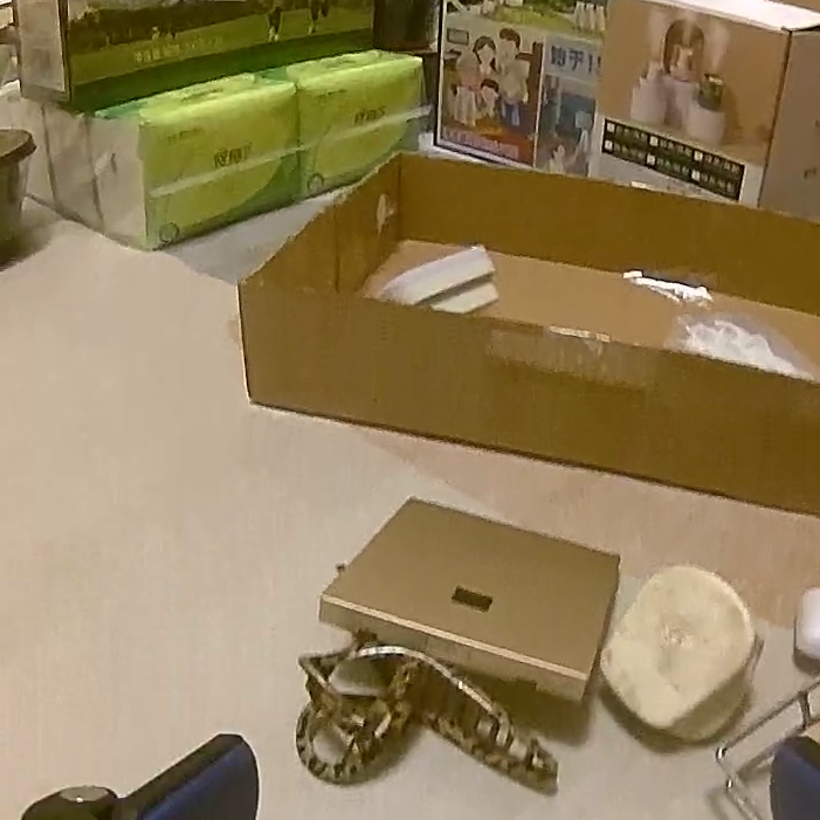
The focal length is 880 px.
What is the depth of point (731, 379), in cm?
33.3
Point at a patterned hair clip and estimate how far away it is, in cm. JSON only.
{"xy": [412, 718], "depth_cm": 27.4}
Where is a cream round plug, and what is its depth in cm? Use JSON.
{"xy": [681, 660], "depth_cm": 26.4}
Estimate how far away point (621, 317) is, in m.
0.489
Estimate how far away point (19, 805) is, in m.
0.230
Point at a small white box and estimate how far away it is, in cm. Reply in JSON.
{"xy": [734, 98], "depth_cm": 45.5}
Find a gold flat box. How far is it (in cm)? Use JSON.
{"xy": [476, 601], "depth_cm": 27.8}
